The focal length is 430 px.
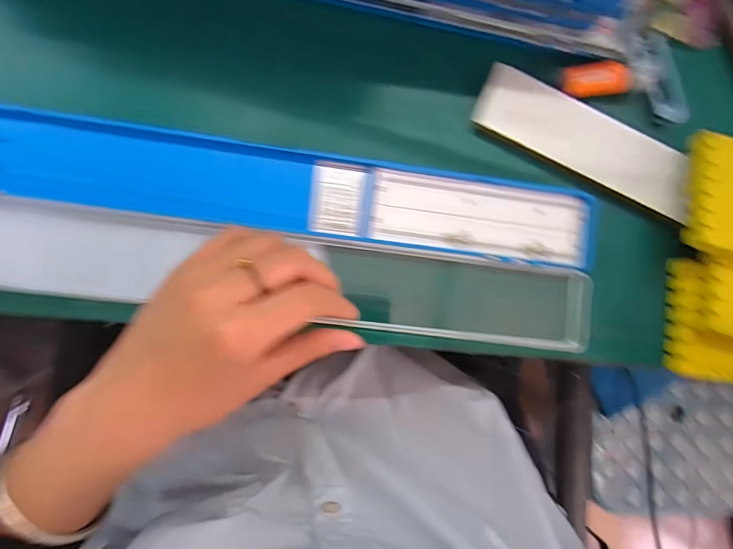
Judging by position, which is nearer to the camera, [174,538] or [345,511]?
[174,538]

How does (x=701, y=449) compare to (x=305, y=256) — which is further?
(x=701, y=449)

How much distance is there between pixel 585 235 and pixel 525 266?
52 millimetres

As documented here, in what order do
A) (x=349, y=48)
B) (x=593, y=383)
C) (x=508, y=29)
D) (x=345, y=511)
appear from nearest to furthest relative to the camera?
(x=345, y=511) → (x=508, y=29) → (x=349, y=48) → (x=593, y=383)

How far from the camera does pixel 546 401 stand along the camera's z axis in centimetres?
44.1

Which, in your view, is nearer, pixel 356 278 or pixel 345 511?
pixel 345 511

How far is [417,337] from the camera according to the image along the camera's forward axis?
289mm

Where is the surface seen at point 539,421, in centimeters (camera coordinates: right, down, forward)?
(18.0, 15.3, 44.4)

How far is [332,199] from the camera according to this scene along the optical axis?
28.4 cm

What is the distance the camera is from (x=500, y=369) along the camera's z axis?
0.444m

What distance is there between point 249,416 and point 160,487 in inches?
3.56

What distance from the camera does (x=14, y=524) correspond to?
0.220 meters

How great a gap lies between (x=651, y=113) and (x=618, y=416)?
0.409m

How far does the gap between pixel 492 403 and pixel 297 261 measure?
0.624ft

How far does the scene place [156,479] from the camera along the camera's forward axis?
34.6 centimetres

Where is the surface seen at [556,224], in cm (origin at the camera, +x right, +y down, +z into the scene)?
(13.2, -3.5, 29.5)

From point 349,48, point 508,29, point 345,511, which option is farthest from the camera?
point 349,48

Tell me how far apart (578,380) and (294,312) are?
32.8 centimetres

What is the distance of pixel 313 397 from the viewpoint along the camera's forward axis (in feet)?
1.111

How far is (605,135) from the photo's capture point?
30.2 cm

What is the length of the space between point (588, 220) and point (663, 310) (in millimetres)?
85

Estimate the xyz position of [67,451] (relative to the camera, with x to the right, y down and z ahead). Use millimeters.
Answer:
(-153, 91, 224)

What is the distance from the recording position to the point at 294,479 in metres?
0.301
